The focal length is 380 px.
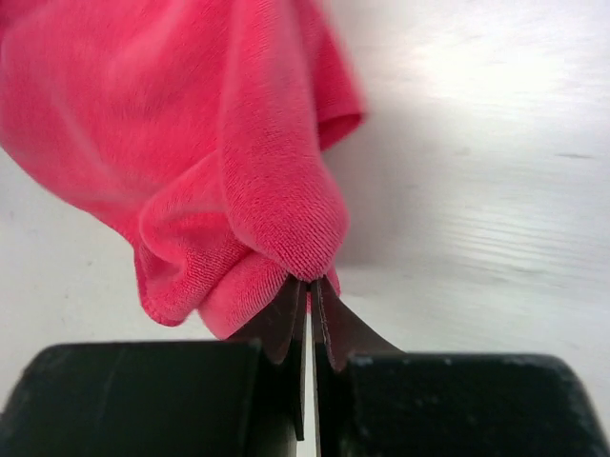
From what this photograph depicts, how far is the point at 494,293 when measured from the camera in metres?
0.192

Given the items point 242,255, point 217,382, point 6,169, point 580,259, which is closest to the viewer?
point 217,382

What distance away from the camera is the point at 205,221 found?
0.518 ft

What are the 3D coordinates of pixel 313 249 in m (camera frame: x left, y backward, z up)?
(0.000, -0.126, -0.005)

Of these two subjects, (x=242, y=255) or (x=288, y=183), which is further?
(x=242, y=255)

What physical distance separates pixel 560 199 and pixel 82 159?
23.1cm

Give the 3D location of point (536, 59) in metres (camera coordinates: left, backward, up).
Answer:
(-0.095, -0.157, 0.074)

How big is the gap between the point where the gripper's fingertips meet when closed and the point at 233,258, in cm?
3.3

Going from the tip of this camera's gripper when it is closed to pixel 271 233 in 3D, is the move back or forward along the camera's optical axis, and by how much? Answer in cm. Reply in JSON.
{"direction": "back", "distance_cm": 2.3}

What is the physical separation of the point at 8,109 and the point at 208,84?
0.373 ft

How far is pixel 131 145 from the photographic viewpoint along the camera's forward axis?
0.170 m

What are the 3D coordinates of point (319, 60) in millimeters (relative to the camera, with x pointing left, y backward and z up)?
(-3, -161, 75)

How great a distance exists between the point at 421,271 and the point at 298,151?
0.102 meters

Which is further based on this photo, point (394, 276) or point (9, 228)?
point (9, 228)

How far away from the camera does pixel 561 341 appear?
192 millimetres

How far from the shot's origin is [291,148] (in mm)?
131

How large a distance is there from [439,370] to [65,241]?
27.1 cm

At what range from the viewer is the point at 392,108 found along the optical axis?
6.90 inches

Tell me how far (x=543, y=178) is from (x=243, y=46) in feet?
0.468

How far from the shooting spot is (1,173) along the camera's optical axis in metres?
0.236

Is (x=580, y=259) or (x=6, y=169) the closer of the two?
(x=580, y=259)

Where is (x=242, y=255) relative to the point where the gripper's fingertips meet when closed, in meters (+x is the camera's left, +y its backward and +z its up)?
(0.028, -0.006, 0.009)

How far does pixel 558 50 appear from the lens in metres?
0.155

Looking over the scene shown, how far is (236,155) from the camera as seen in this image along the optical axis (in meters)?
0.132

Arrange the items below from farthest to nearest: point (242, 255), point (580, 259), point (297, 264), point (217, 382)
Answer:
point (580, 259) > point (242, 255) > point (297, 264) > point (217, 382)

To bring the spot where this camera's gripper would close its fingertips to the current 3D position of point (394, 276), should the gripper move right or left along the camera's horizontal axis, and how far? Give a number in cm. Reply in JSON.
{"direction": "right", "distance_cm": 4.5}

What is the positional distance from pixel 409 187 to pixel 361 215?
2.8 centimetres
